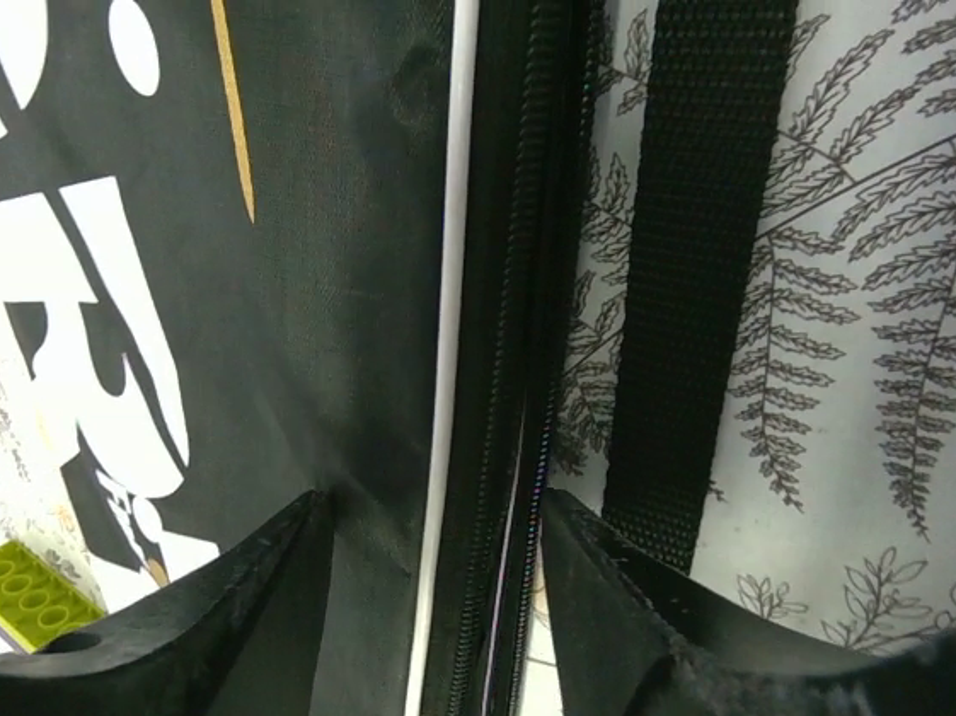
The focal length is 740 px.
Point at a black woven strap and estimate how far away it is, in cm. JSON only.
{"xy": [725, 38], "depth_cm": 10.2}
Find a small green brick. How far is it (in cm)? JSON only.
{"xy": [17, 588], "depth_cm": 35.7}
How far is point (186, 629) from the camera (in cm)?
7.9
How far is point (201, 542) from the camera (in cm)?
20.1
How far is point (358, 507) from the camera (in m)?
0.155
